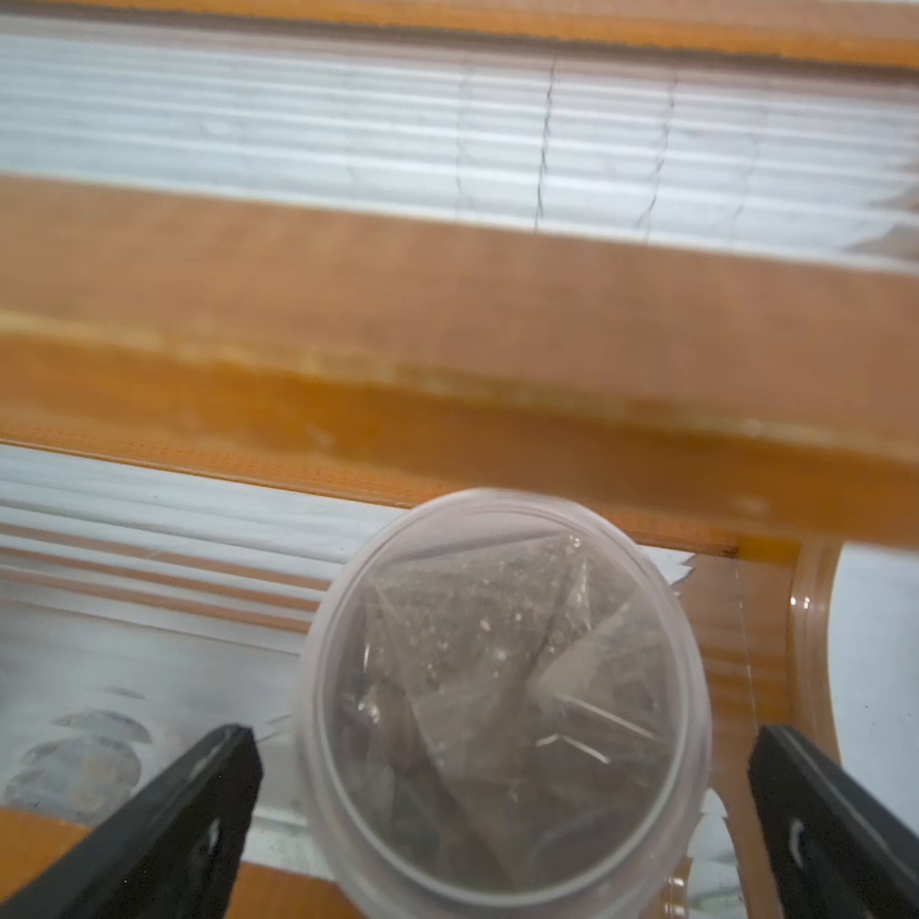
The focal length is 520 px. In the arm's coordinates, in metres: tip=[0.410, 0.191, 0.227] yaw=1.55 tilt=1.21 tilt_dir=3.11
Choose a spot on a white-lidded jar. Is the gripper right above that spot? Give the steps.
White-lidded jar: pixel (502, 697)
Where the gripper would land: (511, 753)
Offset right in the picture ~ -0.002 m
Offset up in the picture ~ 0.007 m
Picture right, in the arm's axes = (cos(yaw), sin(yaw)) = (cos(1.55), sin(1.55)) = (0.021, 1.000)
Picture up, in the arm's axes = (-sin(yaw), cos(yaw)) = (-1.000, 0.021)
Move = offset right * picture right + offset up * picture up = -0.002 * (0.021, 1.000) + 0.007 * (-1.000, 0.021) = (-0.007, -0.002) m
Goal = tip + move = (0.410, 0.191) + (-0.007, -0.002) = (0.403, 0.189) m
Distance to move = sqrt((-0.007)**2 + (-0.002)**2) = 0.007 m
Lined up (within 0.02 m)? 0.007 < 0.02, so yes
